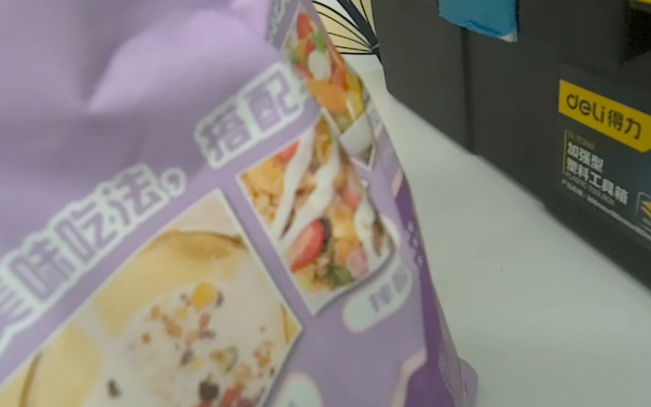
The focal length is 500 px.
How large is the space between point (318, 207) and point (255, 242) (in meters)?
0.014

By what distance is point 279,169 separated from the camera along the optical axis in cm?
8.0

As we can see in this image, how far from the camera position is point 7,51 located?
4.8 cm

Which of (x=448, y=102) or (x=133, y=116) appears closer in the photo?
(x=133, y=116)

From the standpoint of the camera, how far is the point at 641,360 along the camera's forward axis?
23.0 centimetres

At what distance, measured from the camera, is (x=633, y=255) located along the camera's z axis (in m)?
0.252

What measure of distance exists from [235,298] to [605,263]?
0.823 ft

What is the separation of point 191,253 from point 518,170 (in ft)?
0.934

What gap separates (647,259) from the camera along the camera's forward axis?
246 mm

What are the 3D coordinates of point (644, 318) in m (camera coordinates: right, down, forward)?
(0.137, 0.048, 0.246)

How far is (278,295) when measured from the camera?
0.077 meters

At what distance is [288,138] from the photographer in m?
0.081

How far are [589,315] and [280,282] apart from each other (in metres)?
0.217

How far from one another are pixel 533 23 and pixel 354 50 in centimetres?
31.4

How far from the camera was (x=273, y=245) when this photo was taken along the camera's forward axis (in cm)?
7.8

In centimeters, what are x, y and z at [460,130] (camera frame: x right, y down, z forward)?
(8.8, -4.6, 36.4)

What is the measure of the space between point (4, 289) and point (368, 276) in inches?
2.44

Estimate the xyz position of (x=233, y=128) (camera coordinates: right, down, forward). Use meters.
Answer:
(-0.014, -0.010, 0.074)

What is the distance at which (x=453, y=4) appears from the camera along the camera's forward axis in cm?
28.7
